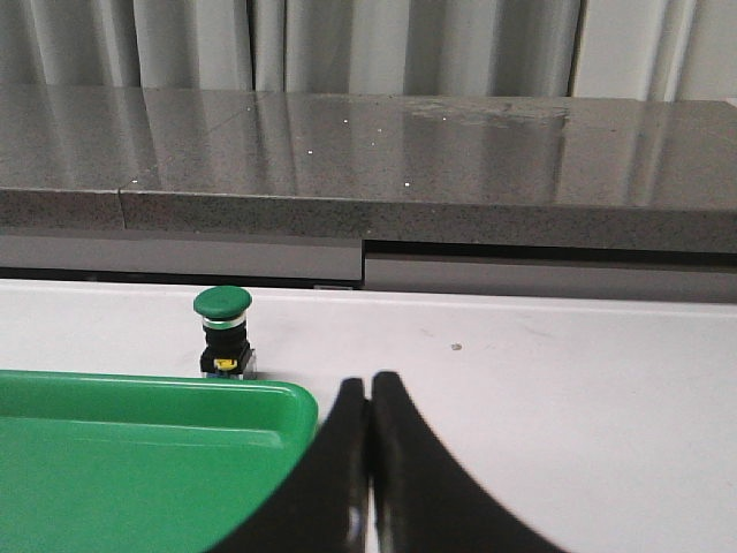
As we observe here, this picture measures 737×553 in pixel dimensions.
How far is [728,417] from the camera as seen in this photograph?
398 mm

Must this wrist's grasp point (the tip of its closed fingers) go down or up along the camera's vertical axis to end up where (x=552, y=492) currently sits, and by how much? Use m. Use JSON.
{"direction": "down", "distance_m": 0.103}

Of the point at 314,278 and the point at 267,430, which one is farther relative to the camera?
the point at 314,278

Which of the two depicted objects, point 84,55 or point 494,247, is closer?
point 494,247

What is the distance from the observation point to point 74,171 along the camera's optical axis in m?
0.577

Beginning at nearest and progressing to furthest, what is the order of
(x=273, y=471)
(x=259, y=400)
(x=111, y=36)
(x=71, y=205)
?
(x=273, y=471), (x=259, y=400), (x=71, y=205), (x=111, y=36)

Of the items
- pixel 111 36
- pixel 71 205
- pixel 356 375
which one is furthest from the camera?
pixel 111 36

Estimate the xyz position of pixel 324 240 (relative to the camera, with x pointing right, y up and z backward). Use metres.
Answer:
(-0.039, 0.022, -0.543)

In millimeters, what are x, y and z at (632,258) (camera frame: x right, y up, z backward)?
(249, 4, -532)

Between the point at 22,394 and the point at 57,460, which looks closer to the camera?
the point at 57,460

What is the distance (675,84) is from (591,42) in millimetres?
162

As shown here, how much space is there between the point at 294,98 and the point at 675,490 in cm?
79.2

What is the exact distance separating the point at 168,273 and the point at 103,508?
288mm

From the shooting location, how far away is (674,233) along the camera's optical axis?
505 millimetres

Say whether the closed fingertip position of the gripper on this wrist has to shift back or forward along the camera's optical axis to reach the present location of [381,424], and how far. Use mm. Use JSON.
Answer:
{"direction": "back", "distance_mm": 26}

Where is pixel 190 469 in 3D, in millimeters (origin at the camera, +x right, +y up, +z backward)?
(-106, -125, -346)

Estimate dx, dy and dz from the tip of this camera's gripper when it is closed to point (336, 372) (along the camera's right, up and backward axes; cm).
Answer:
(-2.5, -5.3, -32.1)

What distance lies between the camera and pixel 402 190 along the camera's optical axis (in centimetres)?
53.8

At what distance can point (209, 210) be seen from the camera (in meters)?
0.523

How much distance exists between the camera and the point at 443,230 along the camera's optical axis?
0.518 m

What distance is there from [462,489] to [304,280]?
1.645ft

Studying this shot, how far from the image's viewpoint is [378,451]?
87 millimetres

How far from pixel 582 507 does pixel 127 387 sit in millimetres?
292

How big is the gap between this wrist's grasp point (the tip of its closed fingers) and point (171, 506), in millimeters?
254

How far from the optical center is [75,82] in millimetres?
1017

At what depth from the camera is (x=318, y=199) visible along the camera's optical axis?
0.513 meters

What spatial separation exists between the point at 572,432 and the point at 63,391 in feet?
1.120
